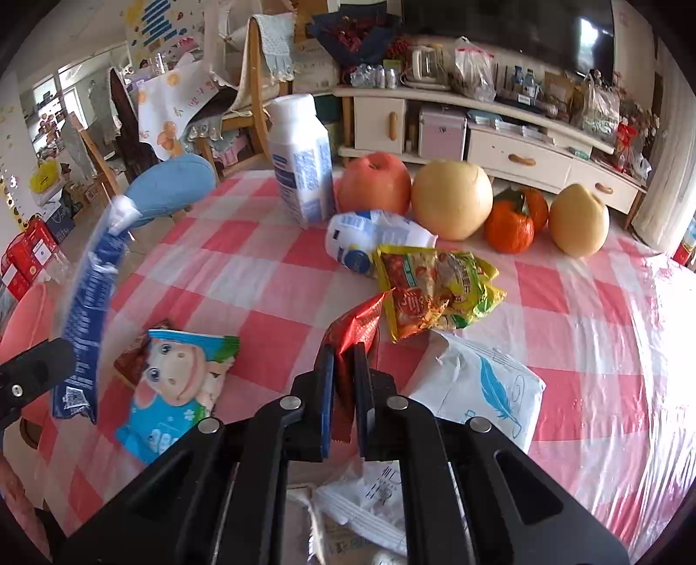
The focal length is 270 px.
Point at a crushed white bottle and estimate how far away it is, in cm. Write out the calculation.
Position in the image: (374, 239)
Edges: (324, 245), (436, 236)
Size in the image = √((436 − 324)² + (245 − 236)²) = 112 px
Actual size ≈ 9.6 cm
Depth = focal length × actual size / size in the image = 270 × 9.6 / 112 = 23.1 cm
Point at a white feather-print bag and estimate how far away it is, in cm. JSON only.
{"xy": [479, 387], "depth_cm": 13.2}
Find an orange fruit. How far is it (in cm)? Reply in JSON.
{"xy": [509, 226], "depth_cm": 21.0}
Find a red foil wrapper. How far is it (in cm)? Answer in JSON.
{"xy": [355, 330], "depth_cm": 12.1}
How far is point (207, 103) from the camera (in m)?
1.016
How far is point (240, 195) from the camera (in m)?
0.353
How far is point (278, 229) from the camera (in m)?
0.284
